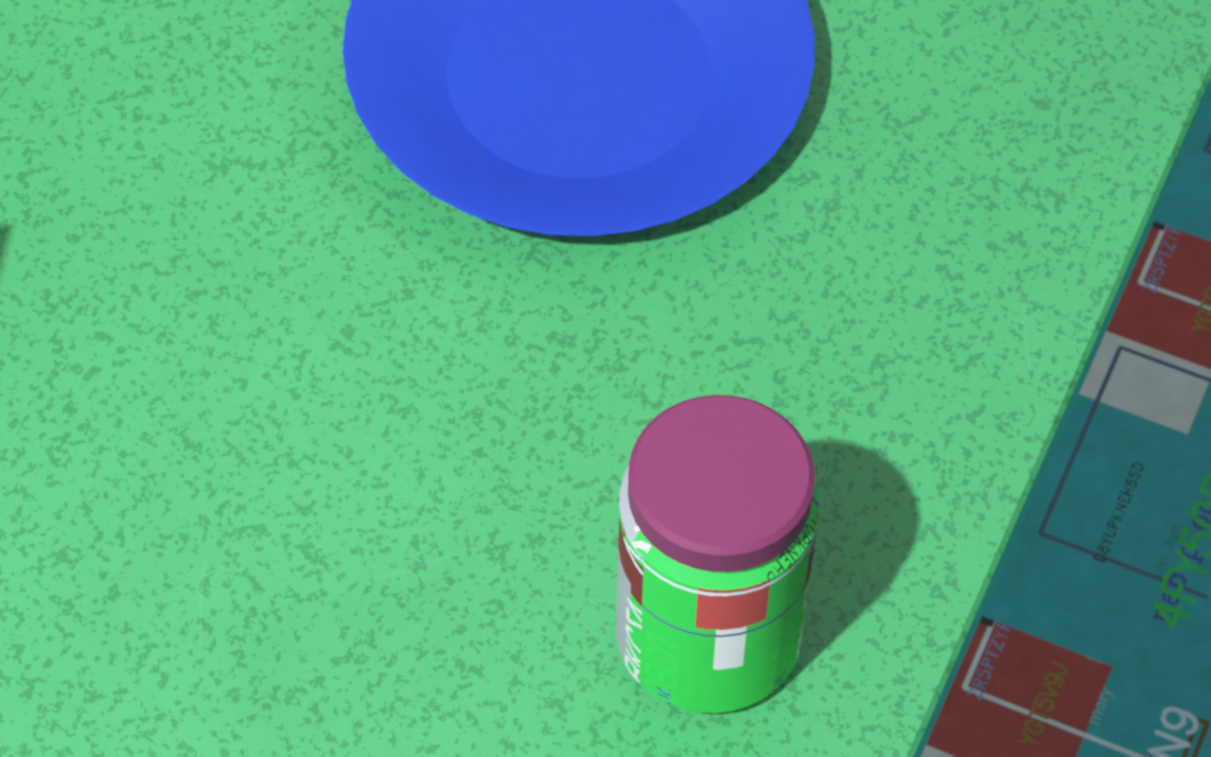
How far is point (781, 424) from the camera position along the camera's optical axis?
3.358ft

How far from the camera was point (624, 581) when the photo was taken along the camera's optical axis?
105.2cm

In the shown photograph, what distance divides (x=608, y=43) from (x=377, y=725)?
30.5cm

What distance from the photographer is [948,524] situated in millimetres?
1135

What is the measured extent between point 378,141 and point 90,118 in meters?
0.119

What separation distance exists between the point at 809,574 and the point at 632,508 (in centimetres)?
7.2

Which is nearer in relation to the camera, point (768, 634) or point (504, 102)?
point (768, 634)

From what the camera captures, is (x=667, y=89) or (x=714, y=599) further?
(x=667, y=89)

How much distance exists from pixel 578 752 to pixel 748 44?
30.6cm

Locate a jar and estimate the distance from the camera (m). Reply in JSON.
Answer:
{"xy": [715, 553], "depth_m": 1.000}

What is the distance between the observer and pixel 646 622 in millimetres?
1052

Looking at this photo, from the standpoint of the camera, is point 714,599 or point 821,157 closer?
point 714,599

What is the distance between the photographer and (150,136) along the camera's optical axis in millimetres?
1224

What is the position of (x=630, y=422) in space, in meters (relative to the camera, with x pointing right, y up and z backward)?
(0.009, -0.016, -1.157)

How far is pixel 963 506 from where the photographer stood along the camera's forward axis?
113.9cm

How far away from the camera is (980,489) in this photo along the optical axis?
114.3 cm

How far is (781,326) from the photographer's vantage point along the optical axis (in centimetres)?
118.0

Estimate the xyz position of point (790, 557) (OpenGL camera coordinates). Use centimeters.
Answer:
(5.9, -5.7, -101.9)
